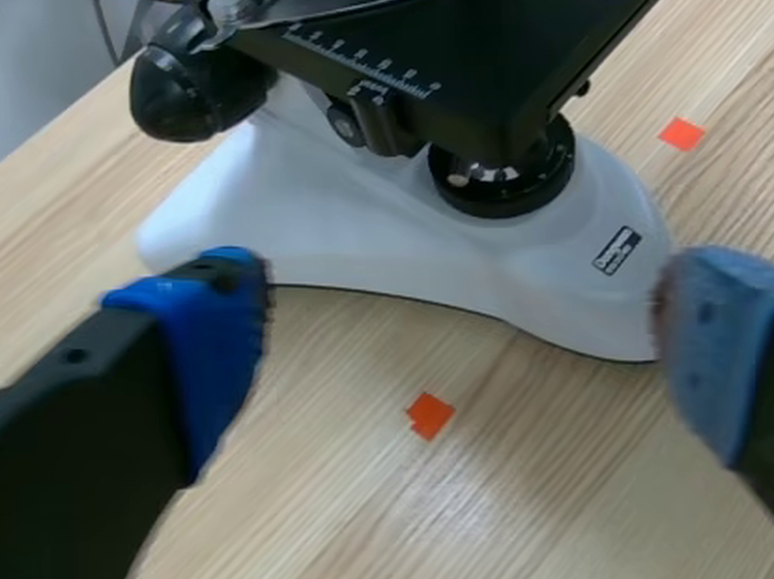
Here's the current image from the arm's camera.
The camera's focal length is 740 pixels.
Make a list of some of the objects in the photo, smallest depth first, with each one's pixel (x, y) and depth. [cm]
1. orange square sticker: [429, 415]; 35.1 cm
2. orange square sticker: [681, 133]; 41.0 cm

